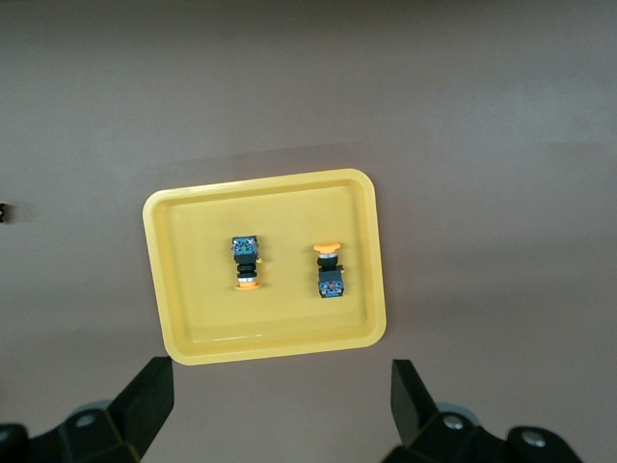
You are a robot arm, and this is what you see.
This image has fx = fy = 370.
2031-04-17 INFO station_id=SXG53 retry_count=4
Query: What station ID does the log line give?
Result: The log line gives the station ID as SXG53.
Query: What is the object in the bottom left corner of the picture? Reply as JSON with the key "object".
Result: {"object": "black gripper finger"}
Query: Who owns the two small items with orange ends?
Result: I can't tell who owns them from the photo.
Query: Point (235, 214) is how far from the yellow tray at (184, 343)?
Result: about 0.216 m
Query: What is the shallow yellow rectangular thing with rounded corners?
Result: A tray
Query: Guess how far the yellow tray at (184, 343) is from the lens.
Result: about 0.576 m
